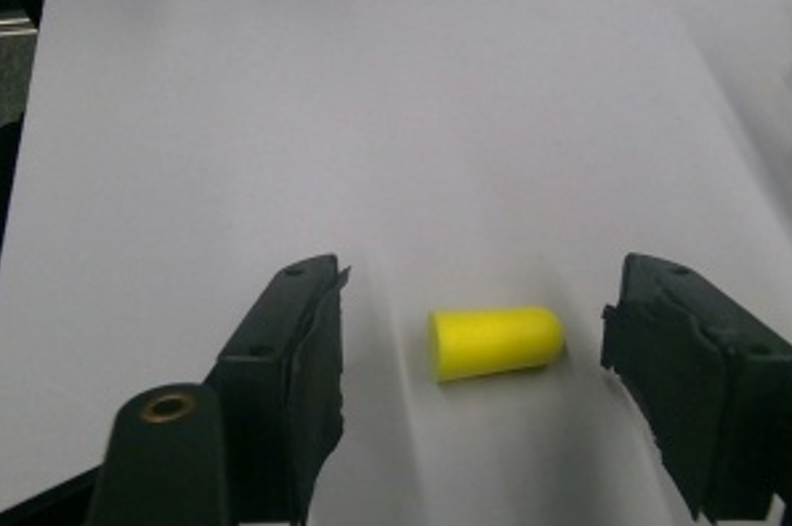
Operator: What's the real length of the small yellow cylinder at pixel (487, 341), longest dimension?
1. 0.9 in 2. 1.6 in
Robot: 1.
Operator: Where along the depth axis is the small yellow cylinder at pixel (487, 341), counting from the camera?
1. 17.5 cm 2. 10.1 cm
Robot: 2.
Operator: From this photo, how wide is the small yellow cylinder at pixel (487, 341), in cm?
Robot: 1.0 cm.
